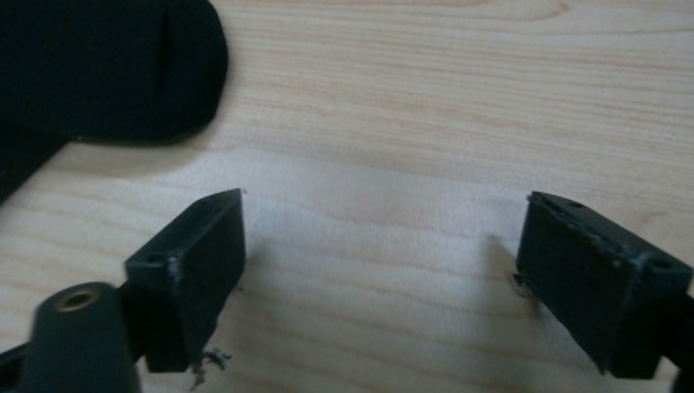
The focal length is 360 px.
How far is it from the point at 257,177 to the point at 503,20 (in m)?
0.12

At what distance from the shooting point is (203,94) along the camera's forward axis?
0.408 ft

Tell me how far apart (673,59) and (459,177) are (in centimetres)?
10.4

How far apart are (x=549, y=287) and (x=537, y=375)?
0.089 ft

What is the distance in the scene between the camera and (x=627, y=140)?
4.72 inches

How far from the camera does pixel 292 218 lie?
0.354 feet

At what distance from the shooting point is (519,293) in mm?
97

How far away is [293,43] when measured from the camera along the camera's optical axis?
0.14 meters

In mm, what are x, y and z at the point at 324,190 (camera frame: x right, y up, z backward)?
(-7, 2, -112)

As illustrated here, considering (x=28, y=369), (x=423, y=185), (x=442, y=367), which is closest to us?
(x=28, y=369)

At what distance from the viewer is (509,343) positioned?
0.09 metres

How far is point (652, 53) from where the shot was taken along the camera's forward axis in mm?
138

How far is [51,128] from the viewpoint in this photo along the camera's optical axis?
11.4 centimetres

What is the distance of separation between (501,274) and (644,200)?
0.177 ft

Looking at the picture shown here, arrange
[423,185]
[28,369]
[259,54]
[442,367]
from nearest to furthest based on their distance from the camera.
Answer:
[28,369], [442,367], [423,185], [259,54]

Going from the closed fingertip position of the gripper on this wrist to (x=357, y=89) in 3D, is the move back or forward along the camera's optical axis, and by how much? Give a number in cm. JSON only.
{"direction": "forward", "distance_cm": 1.9}

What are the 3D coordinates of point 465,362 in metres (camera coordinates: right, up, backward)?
(0.030, -0.042, -0.090)

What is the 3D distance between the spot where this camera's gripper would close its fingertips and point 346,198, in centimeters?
1.1

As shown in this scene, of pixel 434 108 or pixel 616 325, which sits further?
pixel 434 108

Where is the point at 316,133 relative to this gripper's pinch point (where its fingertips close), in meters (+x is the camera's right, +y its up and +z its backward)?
(-0.019, 0.028, -0.010)

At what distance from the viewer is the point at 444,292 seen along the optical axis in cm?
9.8

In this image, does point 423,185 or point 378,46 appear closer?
point 423,185

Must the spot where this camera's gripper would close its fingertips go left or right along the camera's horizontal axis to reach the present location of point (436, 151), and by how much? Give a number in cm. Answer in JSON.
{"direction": "right", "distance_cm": 2.1}

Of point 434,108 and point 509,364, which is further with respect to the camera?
point 434,108

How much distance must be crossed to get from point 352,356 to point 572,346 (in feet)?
0.19

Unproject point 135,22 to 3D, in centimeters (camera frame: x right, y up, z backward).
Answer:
(-8.0, 6.6, -13.3)

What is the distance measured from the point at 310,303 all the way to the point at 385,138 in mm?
59
